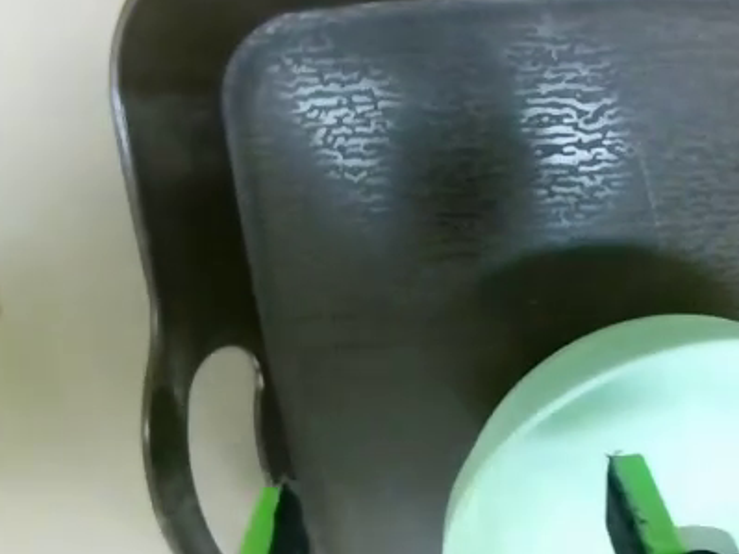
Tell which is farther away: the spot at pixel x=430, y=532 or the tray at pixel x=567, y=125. the spot at pixel x=430, y=532
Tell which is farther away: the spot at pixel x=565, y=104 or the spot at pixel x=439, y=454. the spot at pixel x=439, y=454
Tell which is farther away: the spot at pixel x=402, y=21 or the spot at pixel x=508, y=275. the spot at pixel x=508, y=275
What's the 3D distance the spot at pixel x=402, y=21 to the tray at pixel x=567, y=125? 47 millimeters
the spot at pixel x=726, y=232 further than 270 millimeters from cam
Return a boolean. false
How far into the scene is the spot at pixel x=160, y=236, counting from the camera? 164 millimeters
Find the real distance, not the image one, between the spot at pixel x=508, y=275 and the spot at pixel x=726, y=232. 64 millimeters
